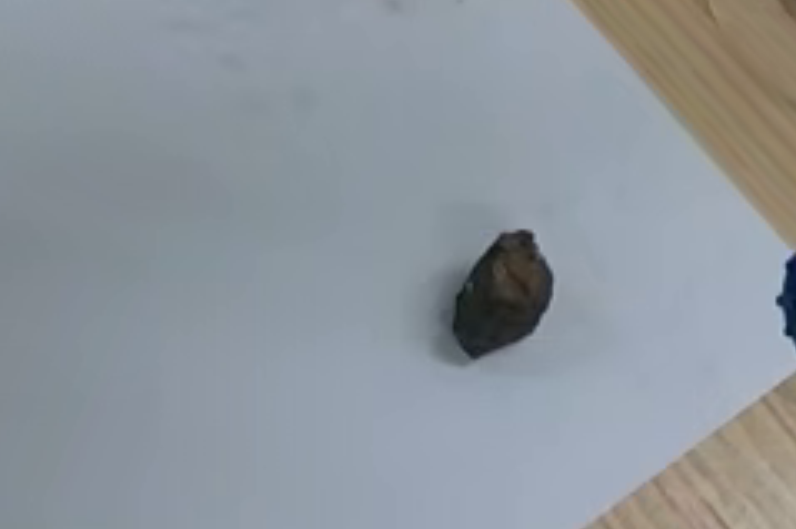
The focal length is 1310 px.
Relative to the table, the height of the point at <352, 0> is 0 mm.
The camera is 278 mm above the table.
